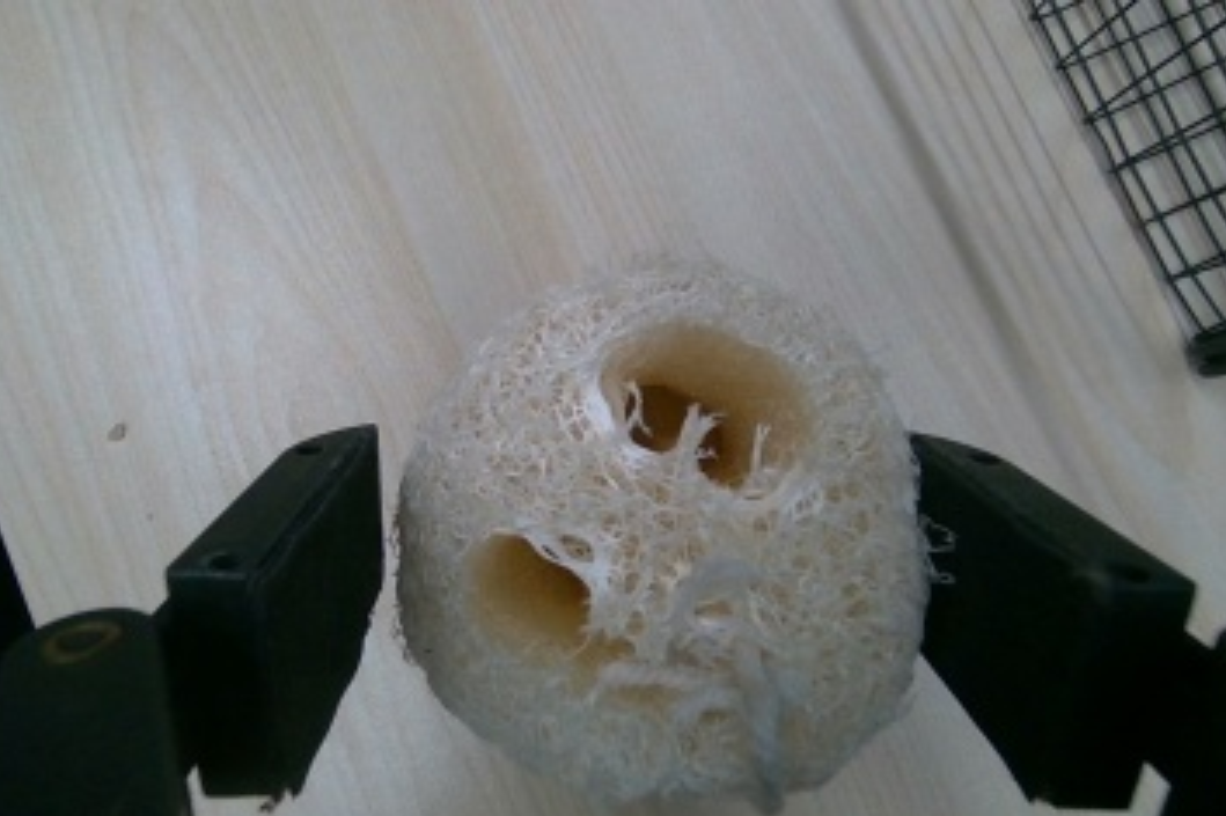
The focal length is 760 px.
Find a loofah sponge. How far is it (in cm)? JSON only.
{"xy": [665, 581], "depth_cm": 7.4}
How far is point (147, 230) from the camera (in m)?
0.17
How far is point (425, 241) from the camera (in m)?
0.17
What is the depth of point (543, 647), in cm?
7.6
